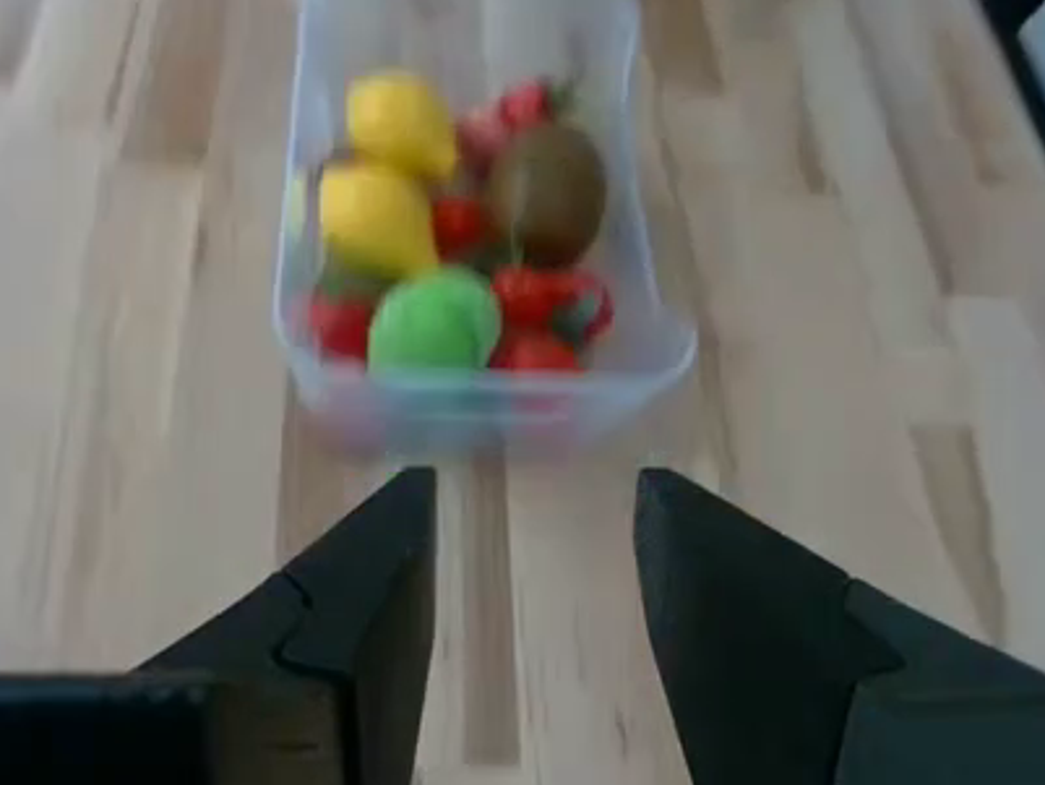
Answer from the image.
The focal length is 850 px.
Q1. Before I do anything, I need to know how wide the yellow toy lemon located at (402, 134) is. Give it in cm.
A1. 4.4

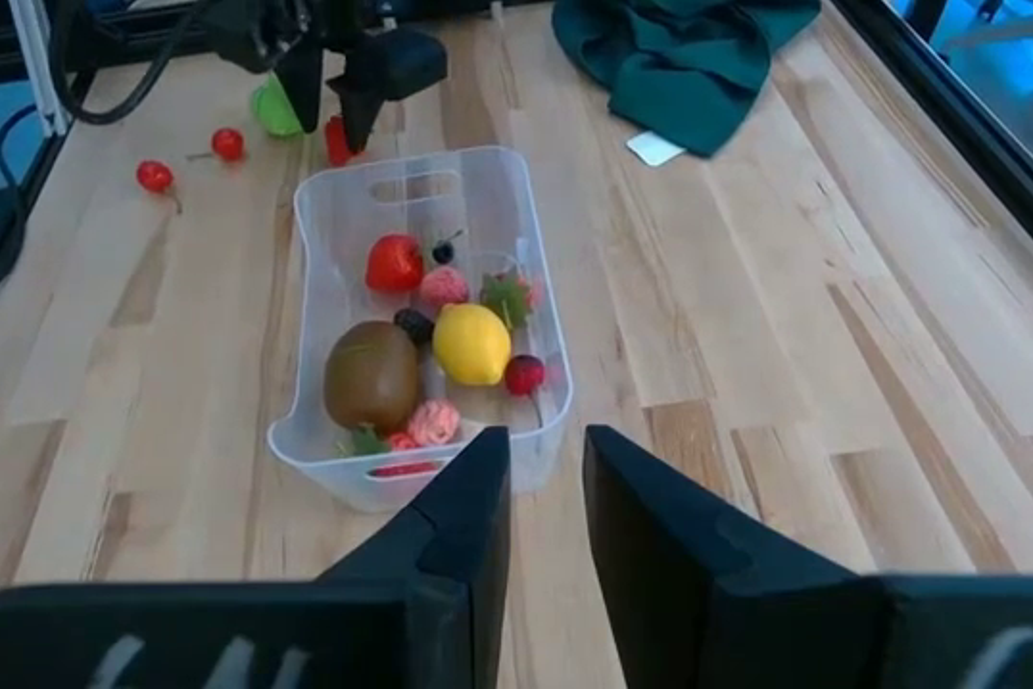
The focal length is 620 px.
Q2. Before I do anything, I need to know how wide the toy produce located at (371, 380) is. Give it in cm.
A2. 5.2

